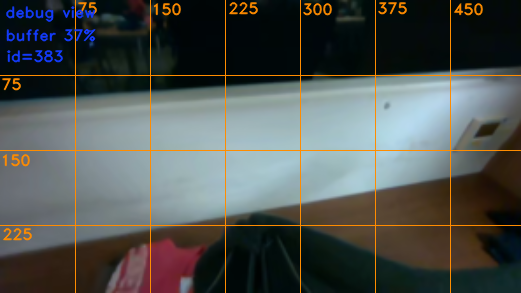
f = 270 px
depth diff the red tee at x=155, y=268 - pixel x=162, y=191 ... -8.8 cm
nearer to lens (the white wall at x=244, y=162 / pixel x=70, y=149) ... pixel x=70, y=149
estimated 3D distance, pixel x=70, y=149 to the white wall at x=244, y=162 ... 37.5 cm
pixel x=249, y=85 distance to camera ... 58.3 cm
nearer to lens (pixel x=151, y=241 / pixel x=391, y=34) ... pixel x=391, y=34
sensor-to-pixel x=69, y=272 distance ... 62.7 cm
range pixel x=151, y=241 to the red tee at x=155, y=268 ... 14.4 cm
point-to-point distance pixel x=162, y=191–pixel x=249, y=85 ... 34.2 cm
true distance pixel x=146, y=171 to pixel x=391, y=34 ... 64.2 cm
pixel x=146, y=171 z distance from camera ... 61.6 cm
